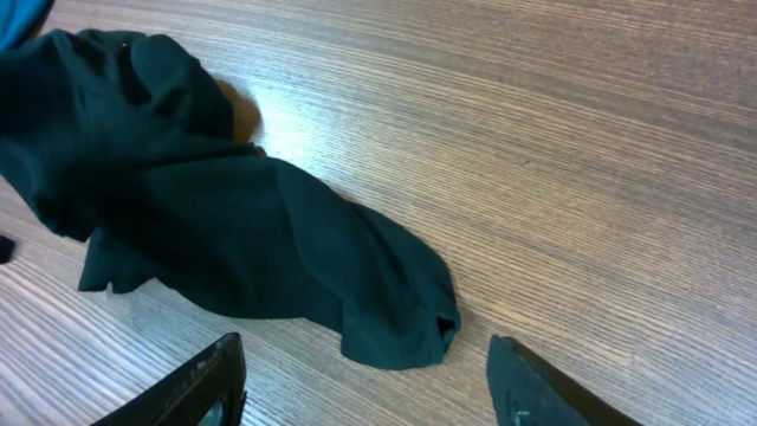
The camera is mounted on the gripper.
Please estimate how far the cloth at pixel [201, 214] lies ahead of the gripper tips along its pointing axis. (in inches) 7.0
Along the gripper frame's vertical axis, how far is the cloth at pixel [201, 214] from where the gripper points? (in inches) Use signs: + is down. 1.8
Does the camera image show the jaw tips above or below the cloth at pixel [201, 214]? Below.
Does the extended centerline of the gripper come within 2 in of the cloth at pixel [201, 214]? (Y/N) N.
